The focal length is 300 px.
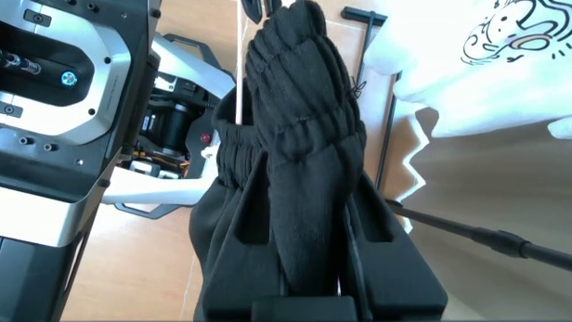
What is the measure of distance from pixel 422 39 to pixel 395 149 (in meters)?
0.64

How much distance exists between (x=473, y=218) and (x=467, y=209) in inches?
2.24

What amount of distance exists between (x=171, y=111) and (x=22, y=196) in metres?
0.72

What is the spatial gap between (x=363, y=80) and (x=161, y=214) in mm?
942

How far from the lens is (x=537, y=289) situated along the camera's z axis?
2.214 ft

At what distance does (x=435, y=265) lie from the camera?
3.281 ft

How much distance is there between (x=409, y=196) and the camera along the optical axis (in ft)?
4.18

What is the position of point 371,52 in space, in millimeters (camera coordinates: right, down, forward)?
(259, -328, 905)

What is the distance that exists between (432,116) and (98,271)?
1427mm

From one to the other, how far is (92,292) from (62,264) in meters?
1.04

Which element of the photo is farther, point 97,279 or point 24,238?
point 97,279

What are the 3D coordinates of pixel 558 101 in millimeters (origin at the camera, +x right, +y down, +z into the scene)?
(516, -113, 566)

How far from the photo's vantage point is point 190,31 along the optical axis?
1201 mm

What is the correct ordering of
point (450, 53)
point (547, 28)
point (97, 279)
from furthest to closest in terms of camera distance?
point (97, 279)
point (450, 53)
point (547, 28)

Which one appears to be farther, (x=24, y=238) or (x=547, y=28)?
(x=547, y=28)

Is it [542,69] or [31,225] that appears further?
[542,69]

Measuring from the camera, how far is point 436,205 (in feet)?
3.52

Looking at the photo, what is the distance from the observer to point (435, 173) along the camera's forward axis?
1.14 meters

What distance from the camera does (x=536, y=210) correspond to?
2.247 feet

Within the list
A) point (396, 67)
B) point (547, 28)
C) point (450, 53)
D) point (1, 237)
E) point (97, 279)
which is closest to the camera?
point (1, 237)

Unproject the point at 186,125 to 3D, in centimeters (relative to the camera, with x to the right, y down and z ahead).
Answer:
(-33.3, -11.8, 99.3)

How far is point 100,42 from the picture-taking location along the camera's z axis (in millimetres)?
336

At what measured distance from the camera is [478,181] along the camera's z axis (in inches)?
36.66
